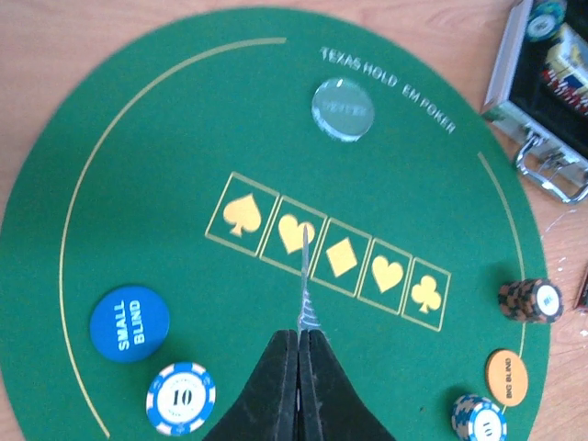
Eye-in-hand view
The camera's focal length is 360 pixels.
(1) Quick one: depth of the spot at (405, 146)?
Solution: 35.6 cm
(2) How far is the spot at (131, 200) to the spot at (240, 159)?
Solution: 8.9 cm
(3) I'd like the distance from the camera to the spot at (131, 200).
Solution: 25.9 cm
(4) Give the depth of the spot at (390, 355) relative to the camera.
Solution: 30.0 cm
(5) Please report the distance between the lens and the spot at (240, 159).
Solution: 29.4 cm
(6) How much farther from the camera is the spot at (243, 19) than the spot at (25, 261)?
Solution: 9.6 cm
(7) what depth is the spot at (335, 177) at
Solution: 32.1 cm
